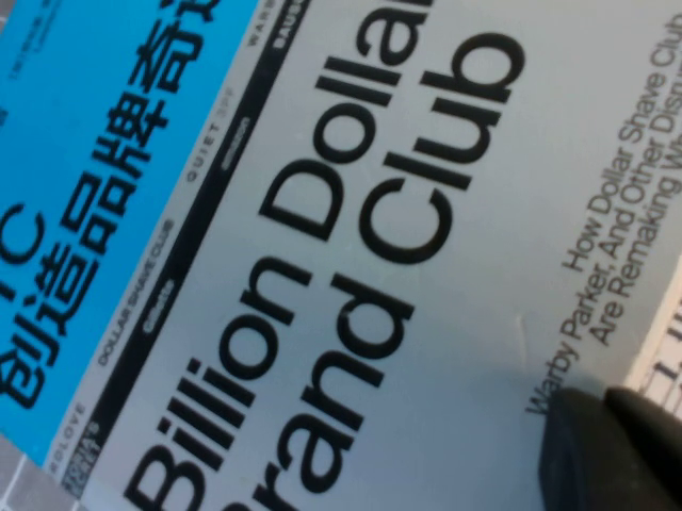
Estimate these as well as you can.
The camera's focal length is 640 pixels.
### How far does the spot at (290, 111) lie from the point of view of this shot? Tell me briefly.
Measured from the camera, the spot at (290, 111) is 15.6 centimetres away.

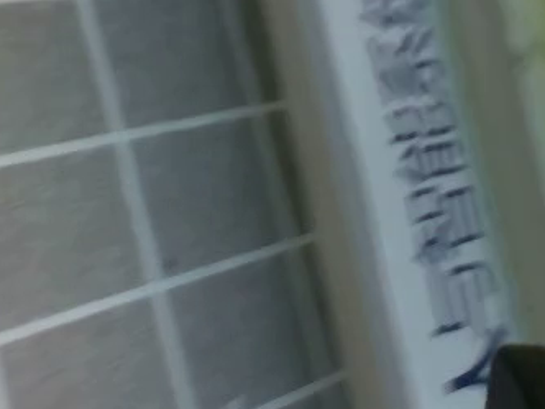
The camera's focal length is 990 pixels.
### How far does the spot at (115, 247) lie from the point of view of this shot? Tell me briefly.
Measured from the camera, the spot at (115, 247) is 26.5 centimetres away.

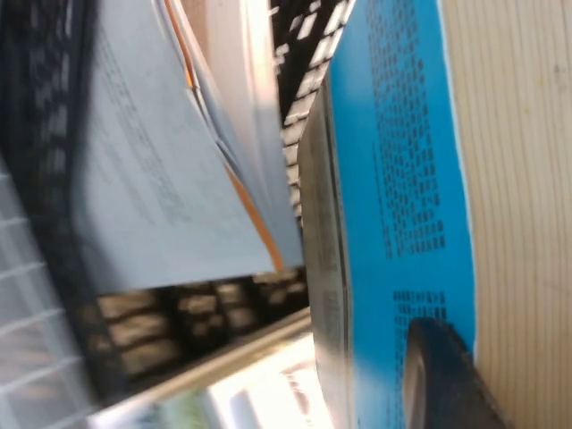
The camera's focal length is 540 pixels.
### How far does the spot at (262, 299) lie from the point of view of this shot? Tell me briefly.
Measured from the camera, the spot at (262, 299) is 47.5 centimetres away.

